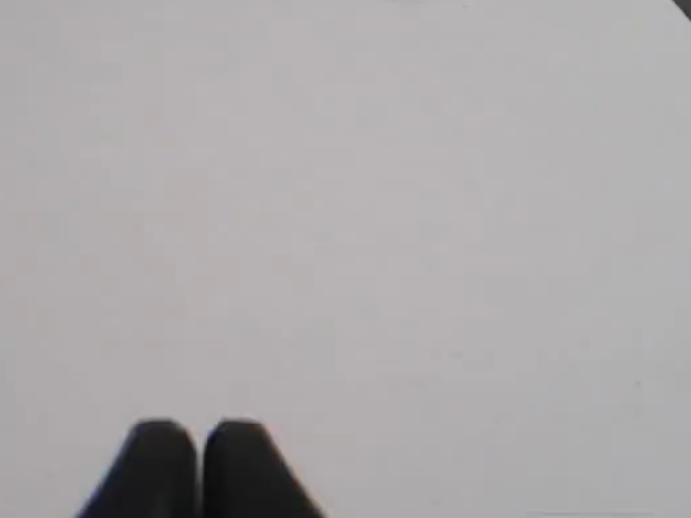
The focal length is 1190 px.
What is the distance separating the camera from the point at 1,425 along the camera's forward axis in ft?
1.175

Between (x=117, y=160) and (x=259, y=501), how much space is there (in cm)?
41.8

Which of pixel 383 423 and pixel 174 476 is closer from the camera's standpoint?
pixel 174 476

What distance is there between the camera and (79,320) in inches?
16.01

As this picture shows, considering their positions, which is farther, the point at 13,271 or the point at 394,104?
the point at 394,104

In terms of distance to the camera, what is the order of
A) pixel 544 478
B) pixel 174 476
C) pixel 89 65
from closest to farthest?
pixel 174 476 → pixel 544 478 → pixel 89 65

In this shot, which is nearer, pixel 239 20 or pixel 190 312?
pixel 190 312

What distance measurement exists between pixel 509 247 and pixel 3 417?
224mm

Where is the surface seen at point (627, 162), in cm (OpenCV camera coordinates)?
(12.9, -4.4, 57.2)

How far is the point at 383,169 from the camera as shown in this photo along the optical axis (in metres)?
0.531

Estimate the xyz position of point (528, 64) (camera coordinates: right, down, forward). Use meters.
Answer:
(0.096, -0.103, 0.651)

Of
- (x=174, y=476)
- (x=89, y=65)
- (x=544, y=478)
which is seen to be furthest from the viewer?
(x=89, y=65)

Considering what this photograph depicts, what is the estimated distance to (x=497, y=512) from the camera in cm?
36.7

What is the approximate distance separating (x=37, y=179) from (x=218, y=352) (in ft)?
0.418

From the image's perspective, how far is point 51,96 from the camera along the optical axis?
0.541 m

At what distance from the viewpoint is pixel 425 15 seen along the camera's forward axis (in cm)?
68.7

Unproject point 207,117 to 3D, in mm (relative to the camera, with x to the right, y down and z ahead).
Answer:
(-63, -66, 548)

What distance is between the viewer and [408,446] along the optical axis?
0.385 m

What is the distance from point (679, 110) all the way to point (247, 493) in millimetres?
566

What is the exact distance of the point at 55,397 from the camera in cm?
37.3

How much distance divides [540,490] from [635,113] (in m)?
0.294

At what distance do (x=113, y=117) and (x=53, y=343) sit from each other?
0.550ft

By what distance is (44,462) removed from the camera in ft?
1.141
